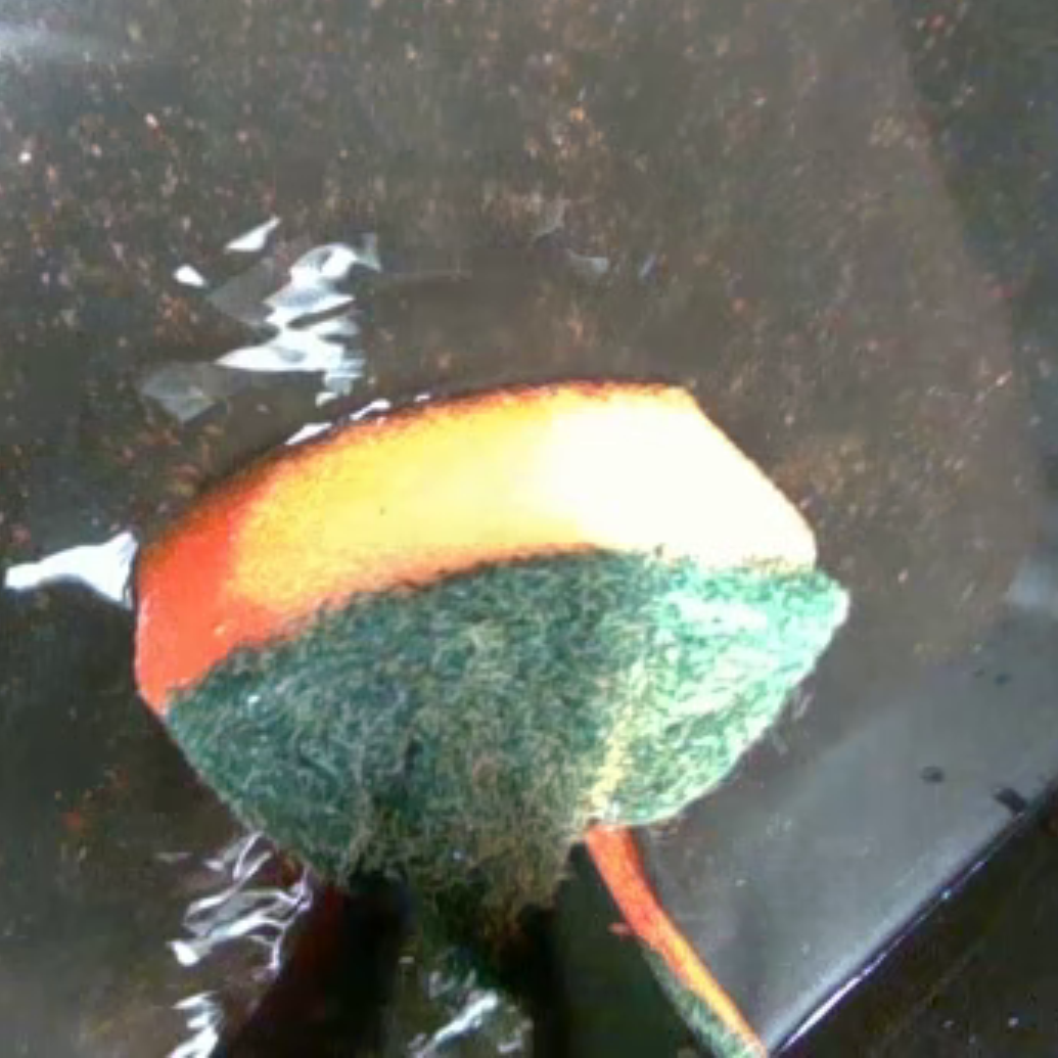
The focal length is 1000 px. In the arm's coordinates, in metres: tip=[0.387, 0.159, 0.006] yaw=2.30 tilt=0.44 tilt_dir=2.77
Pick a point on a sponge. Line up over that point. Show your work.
Sponge: at (495, 611)
Going straight down, the gripper lands at: (414, 789)
Error right in the picture ≈ 0.000 m
Error up in the picture ≈ 0.028 m
Picture right, in the arm's axes = (cos(yaw), sin(yaw)) = (cos(2.30), sin(2.30)) = (-0.666, 0.746)
Picture up, in the arm's axes = (-sin(yaw), cos(yaw)) = (-0.746, -0.666)
Move = error right × picture right + error up × picture up = 0.000 × (-0.666, 0.746) + 0.028 × (-0.746, -0.666) = (-0.021, -0.019) m
Target = tip + move = (0.387, 0.159) + (-0.021, -0.019) = (0.366, 0.140) m
Length of the move = √((-0.021)² + (-0.019)²) = 0.028 m
Lined up before moving (within 0.02 m)? 0.028 ≥ 0.02, so no
